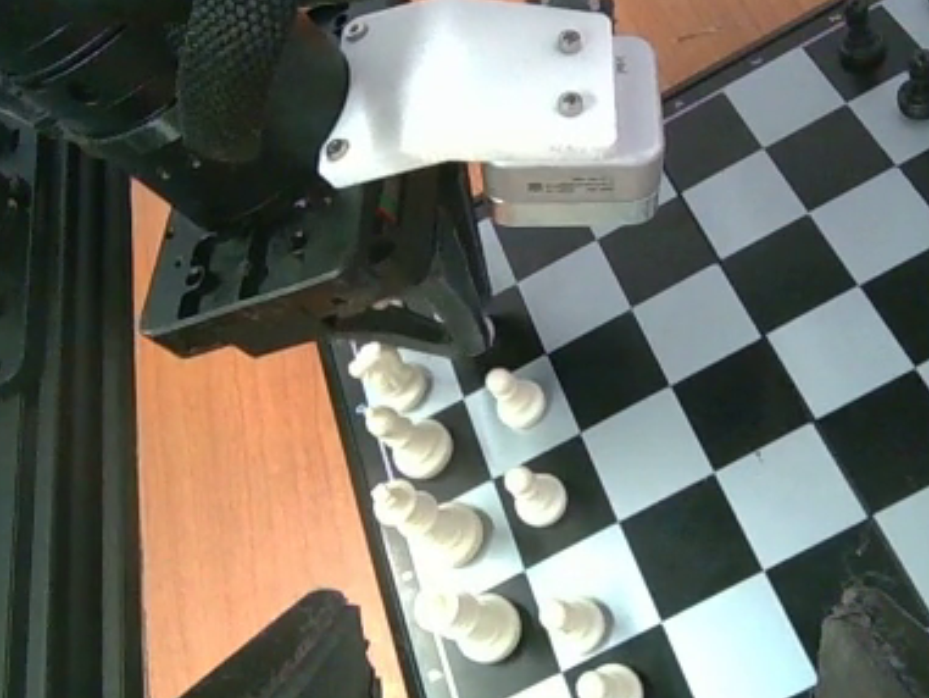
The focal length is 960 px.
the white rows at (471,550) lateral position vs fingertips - 37 mm left
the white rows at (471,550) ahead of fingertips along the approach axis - 155 mm
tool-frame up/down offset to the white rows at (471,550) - 120 mm down
